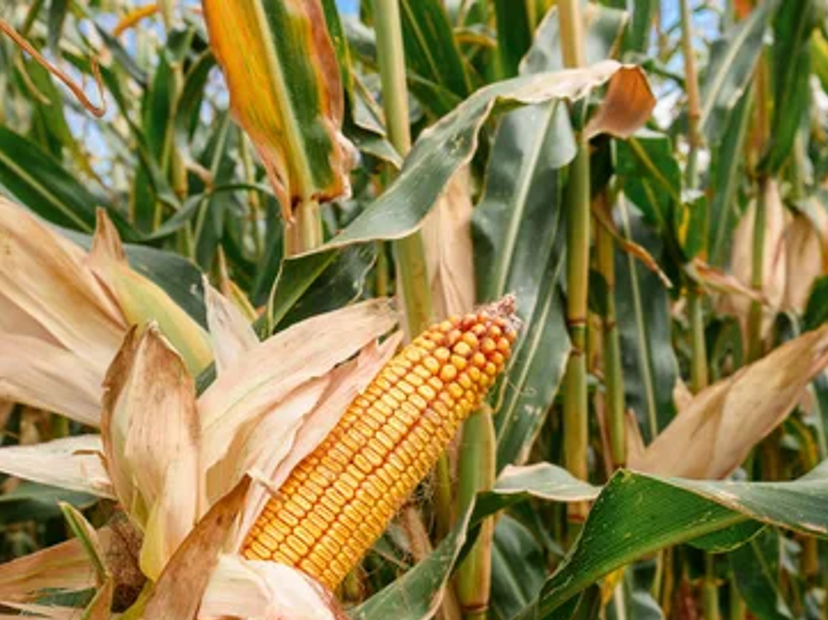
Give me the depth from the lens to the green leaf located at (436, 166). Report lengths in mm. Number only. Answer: 670
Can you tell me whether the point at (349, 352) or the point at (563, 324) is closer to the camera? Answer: point at (349, 352)
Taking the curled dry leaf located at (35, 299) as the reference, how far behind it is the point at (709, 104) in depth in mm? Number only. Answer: 339
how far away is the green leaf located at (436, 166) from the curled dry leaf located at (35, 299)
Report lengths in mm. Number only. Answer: 199
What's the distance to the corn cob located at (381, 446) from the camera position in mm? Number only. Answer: 577
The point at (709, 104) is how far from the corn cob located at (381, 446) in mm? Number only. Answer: 495
